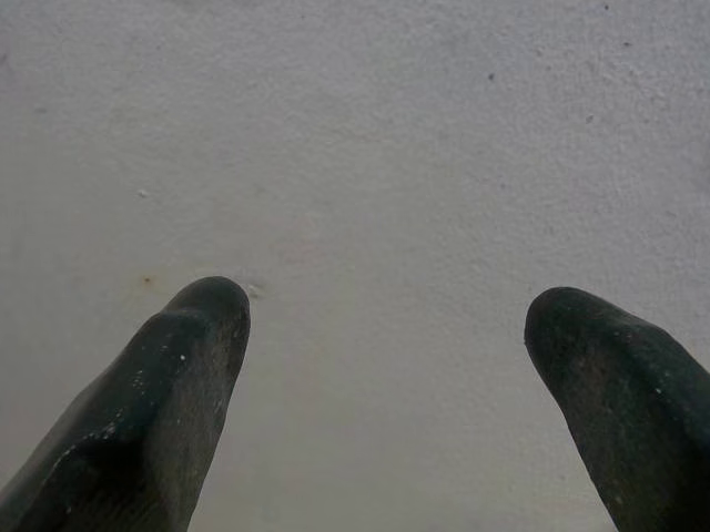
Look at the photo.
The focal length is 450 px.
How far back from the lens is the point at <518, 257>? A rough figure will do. Approximately 21 cm
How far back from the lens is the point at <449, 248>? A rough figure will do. Approximately 22 cm
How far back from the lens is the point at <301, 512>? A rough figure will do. Approximately 34 cm
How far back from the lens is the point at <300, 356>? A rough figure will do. Approximately 28 cm
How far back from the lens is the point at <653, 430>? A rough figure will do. Approximately 6 cm
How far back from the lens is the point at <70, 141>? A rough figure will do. Approximately 25 cm
